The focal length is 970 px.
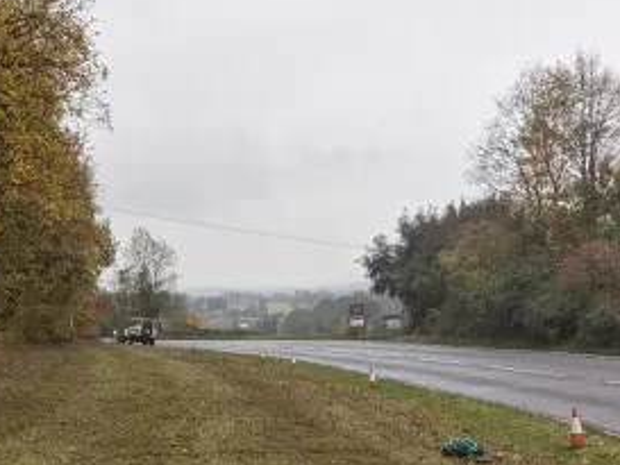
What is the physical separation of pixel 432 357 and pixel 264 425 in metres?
20.9

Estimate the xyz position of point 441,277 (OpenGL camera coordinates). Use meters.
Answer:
(8.38, -2.92, -61.39)

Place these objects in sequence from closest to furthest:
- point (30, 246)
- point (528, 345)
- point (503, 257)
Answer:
point (30, 246) < point (528, 345) < point (503, 257)

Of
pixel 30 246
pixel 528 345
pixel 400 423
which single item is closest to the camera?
pixel 400 423

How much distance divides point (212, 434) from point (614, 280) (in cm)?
2618

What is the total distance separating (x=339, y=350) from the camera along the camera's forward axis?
144 ft

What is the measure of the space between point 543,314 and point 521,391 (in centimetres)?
1920

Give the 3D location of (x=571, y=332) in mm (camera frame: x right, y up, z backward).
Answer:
(10643, -4086, -39211)

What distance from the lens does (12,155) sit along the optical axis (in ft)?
53.2

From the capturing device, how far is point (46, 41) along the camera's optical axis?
1904 cm

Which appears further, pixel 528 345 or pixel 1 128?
pixel 528 345

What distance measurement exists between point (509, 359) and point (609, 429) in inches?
699

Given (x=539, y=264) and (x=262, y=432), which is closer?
(x=262, y=432)

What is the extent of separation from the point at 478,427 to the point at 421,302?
161ft

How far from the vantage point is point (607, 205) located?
4591 centimetres

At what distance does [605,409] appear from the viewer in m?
16.9

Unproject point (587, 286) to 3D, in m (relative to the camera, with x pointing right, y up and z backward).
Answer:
(10.96, -2.17, -38.13)

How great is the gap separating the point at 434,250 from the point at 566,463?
56047 millimetres

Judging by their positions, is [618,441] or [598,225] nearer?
[618,441]

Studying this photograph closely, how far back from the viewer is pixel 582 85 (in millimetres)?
47138

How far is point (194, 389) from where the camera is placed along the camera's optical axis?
69.6 feet

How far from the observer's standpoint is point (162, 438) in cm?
1376

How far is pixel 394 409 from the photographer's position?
17590mm
